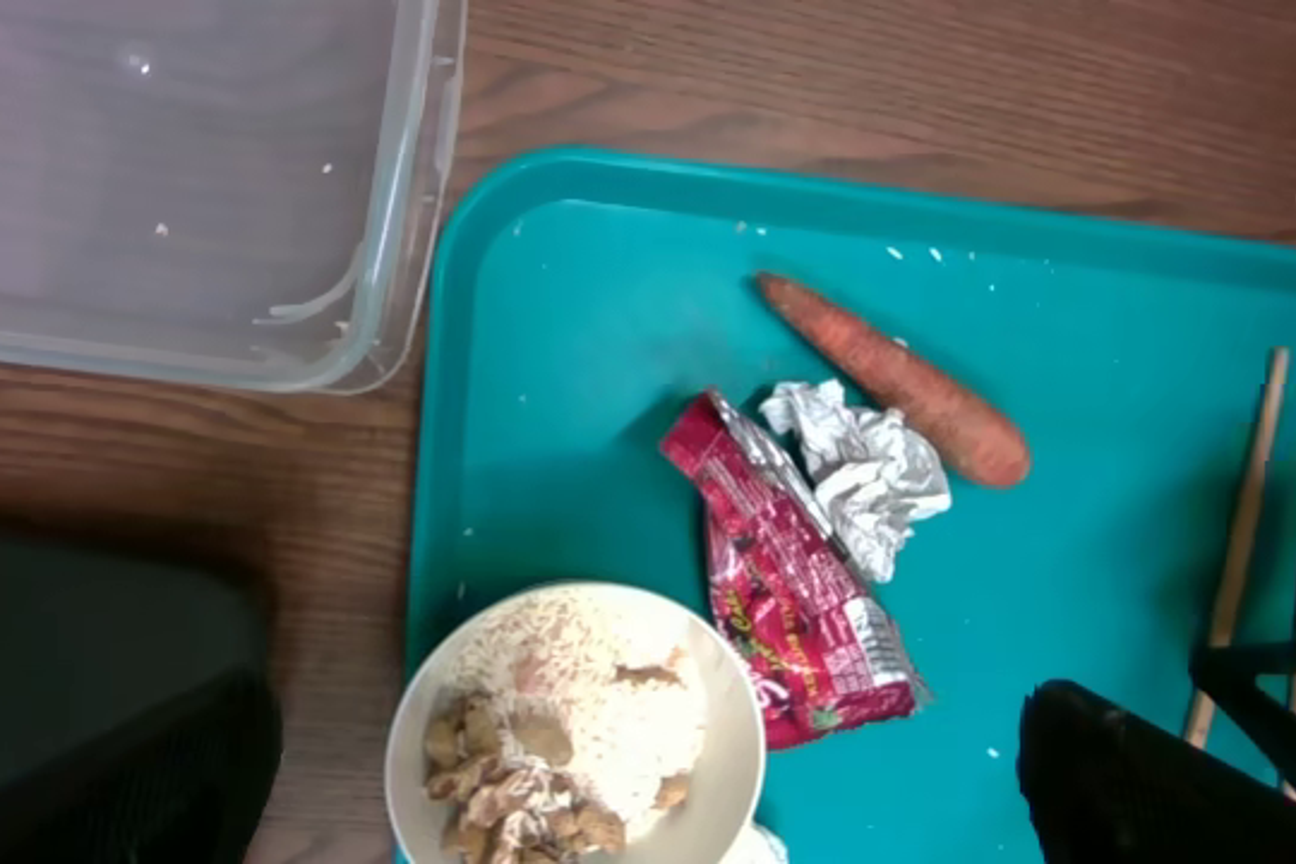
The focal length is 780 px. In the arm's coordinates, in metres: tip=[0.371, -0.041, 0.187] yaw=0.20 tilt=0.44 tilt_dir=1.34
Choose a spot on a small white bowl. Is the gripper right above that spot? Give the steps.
Small white bowl: at (716, 800)
Going straight down, the gripper lands at: (549, 497)
Gap right in the picture ≈ 0.054 m
Gap up in the picture ≈ -0.101 m
Picture right, in the arm's axes = (cos(yaw), sin(yaw)) = (cos(0.20), sin(0.20)) = (0.980, 0.199)
Picture up, in the arm's axes = (-sin(yaw), cos(yaw)) = (-0.199, 0.980)
Move = gap right × picture right + gap up × picture up = 0.054 × (0.980, 0.199) + (-0.101) × (-0.199, 0.980) = (0.073, -0.088) m
New position = tip + move = (0.371, -0.041) + (0.073, -0.088) = (0.444, -0.129) m
Distance to move = √(0.073² + (-0.088)²) = 0.114 m
Lined up (within 0.02 m)? 0.114 ≥ 0.02, so no
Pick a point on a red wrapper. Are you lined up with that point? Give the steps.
Red wrapper: at (802, 620)
Going straight down, the gripper lands at: (549, 497)
Gap right in the picture ≈ 0.085 m
Gap up in the picture ≈ -0.041 m
Picture right, in the arm's axes = (cos(yaw), sin(yaw)) = (cos(0.20), sin(0.20)) = (0.980, 0.199)
Picture up, in the arm's axes = (-sin(yaw), cos(yaw)) = (-0.199, 0.980)
Move = gap right × picture right + gap up × picture up = 0.085 × (0.980, 0.199) + (-0.041) × (-0.199, 0.980) = (0.091, -0.023) m
New position = tip + move = (0.371, -0.041) + (0.091, -0.023) = (0.462, -0.064) m
Distance to move = √(0.091² + (-0.023)²) = 0.094 m
Lined up (within 0.02 m)? 0.094 ≥ 0.02, so no
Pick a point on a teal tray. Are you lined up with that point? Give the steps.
Teal tray: at (1107, 322)
Going straight down, the gripper lands at: (549, 497)
Gap right in the picture ≈ 0.228 m
Gap up in the picture ≈ 0.068 m
Picture right, in the arm's axes = (cos(yaw), sin(yaw)) = (cos(0.20), sin(0.20)) = (0.980, 0.199)
Picture up, in the arm's axes = (-sin(yaw), cos(yaw)) = (-0.199, 0.980)
Move = gap right × picture right + gap up × picture up = 0.228 × (0.980, 0.199) + 0.068 × (-0.199, 0.980) = (0.210, 0.112) m
New position = tip + move = (0.371, -0.041) + (0.210, 0.112) = (0.581, 0.071) m
Distance to move = √(0.210² + 0.112²) = 0.238 m
Lined up (within 0.02 m)? 0.238 ≥ 0.02, so no
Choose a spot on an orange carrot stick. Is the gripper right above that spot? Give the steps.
Orange carrot stick: at (978, 440)
Going straight down, the gripper lands at: (549, 497)
Gap right in the picture ≈ 0.151 m
Gap up in the picture ≈ 0.022 m
Picture right, in the arm's axes = (cos(yaw), sin(yaw)) = (cos(0.20), sin(0.20)) = (0.980, 0.199)
Picture up, in the arm's axes = (-sin(yaw), cos(yaw)) = (-0.199, 0.980)
Move = gap right × picture right + gap up × picture up = 0.151 × (0.980, 0.199) + 0.022 × (-0.199, 0.980) = (0.144, 0.052) m
New position = tip + move = (0.371, -0.041) + (0.144, 0.052) = (0.515, 0.011) m
Distance to move = √(0.144² + 0.052²) = 0.153 m
Lined up (within 0.02 m)? 0.153 ≥ 0.02, so no
